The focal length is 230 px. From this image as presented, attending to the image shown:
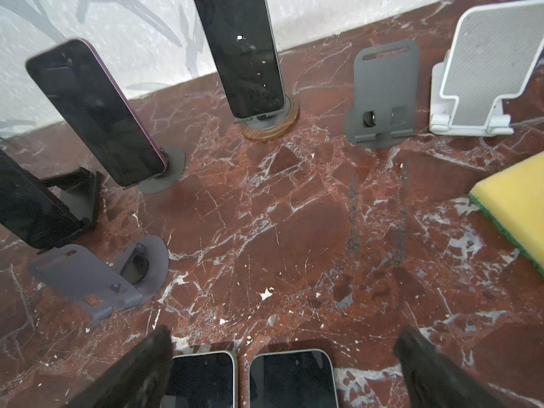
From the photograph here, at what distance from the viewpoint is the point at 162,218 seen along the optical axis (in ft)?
1.050

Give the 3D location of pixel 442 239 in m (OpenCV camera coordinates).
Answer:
(0.157, 0.031, 0.205)

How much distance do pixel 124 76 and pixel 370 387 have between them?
64.5cm

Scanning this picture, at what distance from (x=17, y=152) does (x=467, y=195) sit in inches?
33.20

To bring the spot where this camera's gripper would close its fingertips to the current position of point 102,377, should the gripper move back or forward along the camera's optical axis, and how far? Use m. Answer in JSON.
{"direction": "back", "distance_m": 0.023}

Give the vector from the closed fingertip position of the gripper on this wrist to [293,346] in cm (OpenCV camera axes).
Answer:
(1.6, 6.8, 11.0)

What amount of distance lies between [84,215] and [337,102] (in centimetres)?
40.4

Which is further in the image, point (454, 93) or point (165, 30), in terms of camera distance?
point (165, 30)

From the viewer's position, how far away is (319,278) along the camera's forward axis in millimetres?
223

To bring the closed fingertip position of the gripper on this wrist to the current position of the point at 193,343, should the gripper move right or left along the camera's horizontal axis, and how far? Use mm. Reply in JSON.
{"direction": "left", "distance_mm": 81}

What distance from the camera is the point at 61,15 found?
42.2cm

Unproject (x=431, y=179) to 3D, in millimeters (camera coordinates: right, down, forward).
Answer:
(166, -24, 233)

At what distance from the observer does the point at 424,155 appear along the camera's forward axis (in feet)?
0.811

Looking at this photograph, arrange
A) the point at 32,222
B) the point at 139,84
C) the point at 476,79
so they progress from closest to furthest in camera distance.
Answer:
1. the point at 476,79
2. the point at 32,222
3. the point at 139,84

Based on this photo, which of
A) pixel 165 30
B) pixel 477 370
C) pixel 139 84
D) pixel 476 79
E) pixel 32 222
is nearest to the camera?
pixel 477 370

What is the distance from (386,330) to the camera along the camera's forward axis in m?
0.188

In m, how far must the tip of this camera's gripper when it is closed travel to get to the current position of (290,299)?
0.134

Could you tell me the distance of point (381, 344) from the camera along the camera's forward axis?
184mm

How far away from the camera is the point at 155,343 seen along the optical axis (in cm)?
8.6

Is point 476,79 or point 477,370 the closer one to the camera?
point 477,370

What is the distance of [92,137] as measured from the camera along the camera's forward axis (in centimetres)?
28.1

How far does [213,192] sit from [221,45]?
0.161 metres

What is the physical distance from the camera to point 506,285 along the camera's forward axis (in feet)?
0.579

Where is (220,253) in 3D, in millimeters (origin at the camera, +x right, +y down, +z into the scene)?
(-60, 53, 269)

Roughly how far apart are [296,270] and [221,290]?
3.29 inches

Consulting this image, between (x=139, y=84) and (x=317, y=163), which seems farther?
(x=139, y=84)

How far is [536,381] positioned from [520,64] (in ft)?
0.774
